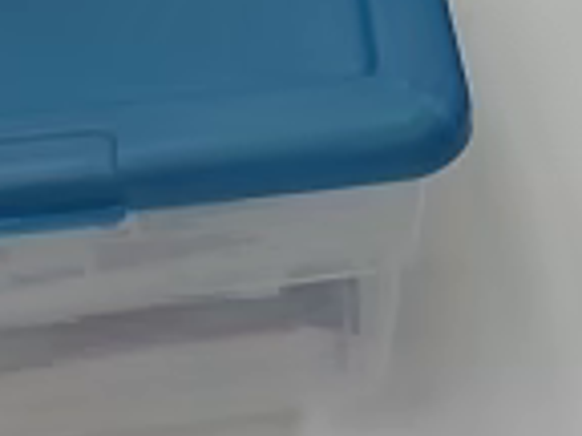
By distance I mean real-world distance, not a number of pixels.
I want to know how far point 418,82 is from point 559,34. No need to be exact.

34 centimetres

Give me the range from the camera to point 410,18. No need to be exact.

42 centimetres

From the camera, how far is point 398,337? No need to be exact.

58 centimetres

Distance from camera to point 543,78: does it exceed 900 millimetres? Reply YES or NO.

NO

